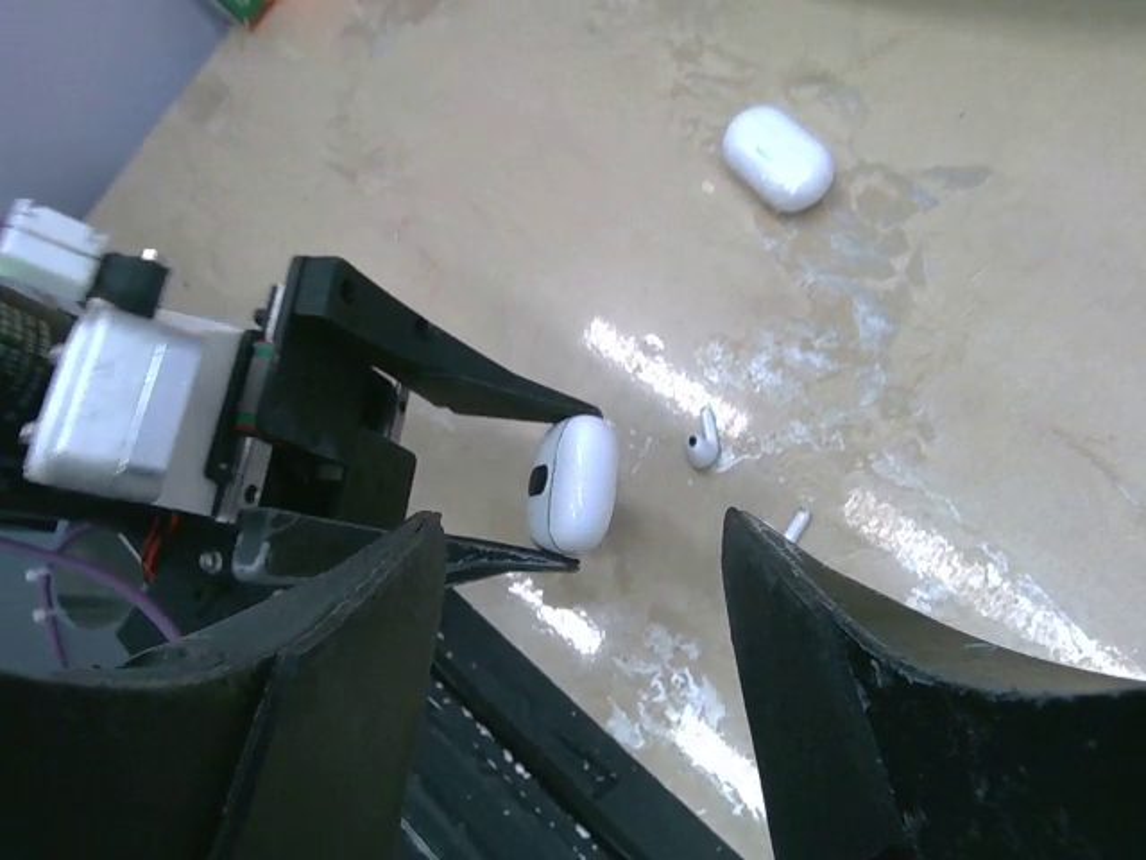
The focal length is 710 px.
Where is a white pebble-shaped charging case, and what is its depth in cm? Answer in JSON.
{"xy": [774, 153], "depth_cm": 36.3}
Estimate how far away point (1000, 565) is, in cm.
30.4
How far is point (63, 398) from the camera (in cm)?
15.8
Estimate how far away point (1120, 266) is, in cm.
31.9
